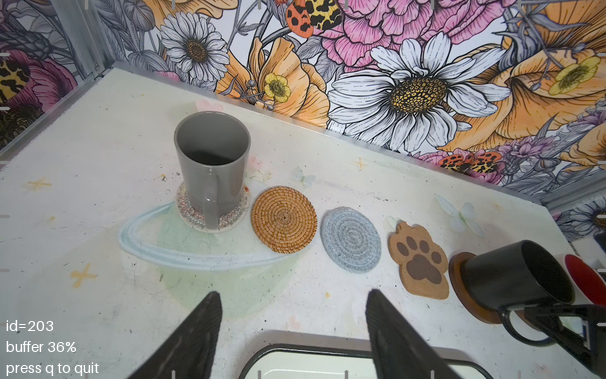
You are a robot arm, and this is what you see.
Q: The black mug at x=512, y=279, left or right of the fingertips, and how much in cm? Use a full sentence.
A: For the fingers to line up with the black mug at x=512, y=279, the hand should shift 31.6 cm right.
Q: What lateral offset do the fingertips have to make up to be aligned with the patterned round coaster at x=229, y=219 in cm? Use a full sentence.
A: To be in line with the patterned round coaster at x=229, y=219, the fingertips should slide 9.4 cm left.
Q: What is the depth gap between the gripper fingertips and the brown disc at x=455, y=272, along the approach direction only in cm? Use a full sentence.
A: The forward offset of the brown disc at x=455, y=272 from the gripper's fingertips along the tool axis is 20.7 cm.
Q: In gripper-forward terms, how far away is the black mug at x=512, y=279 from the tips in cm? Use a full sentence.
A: Ignoring sideways offset, the black mug at x=512, y=279 is ahead of the fingertips along the approach axis by 15.0 cm.
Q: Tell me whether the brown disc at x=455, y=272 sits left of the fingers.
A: No.
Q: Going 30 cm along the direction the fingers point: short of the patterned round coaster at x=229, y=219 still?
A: No.
